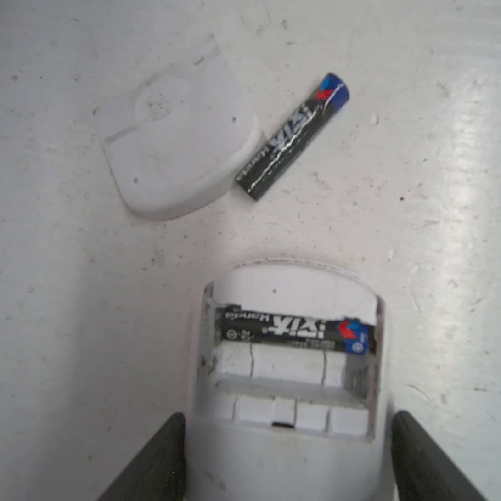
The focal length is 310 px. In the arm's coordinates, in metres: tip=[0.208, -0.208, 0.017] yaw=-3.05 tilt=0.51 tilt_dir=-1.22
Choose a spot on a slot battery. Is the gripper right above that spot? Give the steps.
Slot battery: at (297, 331)
Going straight down, the gripper lands at: (277, 426)
Error right in the image ~ 0.007 m
Error up in the image ~ 0.031 m
Image right, in the arm's axes = (cos(yaw), sin(yaw)) = (cos(-3.05), sin(-3.05)) = (-0.996, -0.091)
Image up, in the arm's axes = (-sin(yaw), cos(yaw)) = (0.091, -0.996)
Move = error right * image right + error up * image up = 0.007 * (-0.996, -0.091) + 0.031 * (0.091, -0.996) = (-0.004, -0.032) m
Target = tip + move = (0.208, -0.208) + (-0.004, -0.032) = (0.204, -0.240) m
Length of the move = sqrt((-0.004)**2 + (-0.032)**2) = 0.032 m
Lined up (within 0.02 m)? 0.032 >= 0.02, so no
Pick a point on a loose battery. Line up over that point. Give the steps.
Loose battery: at (291, 138)
Going straight down, the gripper lands at: (277, 426)
Error right in the image ~ 0.005 m
Error up in the image ~ 0.083 m
Image right, in the arm's axes = (cos(yaw), sin(yaw)) = (cos(-3.05), sin(-3.05)) = (-0.996, -0.091)
Image up, in the arm's axes = (-sin(yaw), cos(yaw)) = (0.091, -0.996)
Move = error right * image right + error up * image up = 0.005 * (-0.996, -0.091) + 0.083 * (0.091, -0.996) = (0.003, -0.083) m
Target = tip + move = (0.208, -0.208) + (0.003, -0.083) = (0.211, -0.291) m
Length of the move = sqrt(0.003**2 + (-0.083)**2) = 0.083 m
Lined up to begin with (within 0.02 m)? 0.083 >= 0.02, so no
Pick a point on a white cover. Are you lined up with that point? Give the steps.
White cover: at (177, 141)
Going straight down, the gripper lands at: (277, 426)
Error right in the image ~ -0.033 m
Error up in the image ~ 0.084 m
Image right, in the arm's axes = (cos(yaw), sin(yaw)) = (cos(-3.05), sin(-3.05)) = (-0.996, -0.091)
Image up, in the arm's axes = (-sin(yaw), cos(yaw)) = (0.091, -0.996)
Move = error right * image right + error up * image up = -0.033 * (-0.996, -0.091) + 0.084 * (0.091, -0.996) = (0.041, -0.081) m
Target = tip + move = (0.208, -0.208) + (0.041, -0.081) = (0.249, -0.289) m
Length of the move = sqrt(0.041**2 + (-0.081)**2) = 0.091 m
Lined up (within 0.02 m)? 0.091 >= 0.02, so no
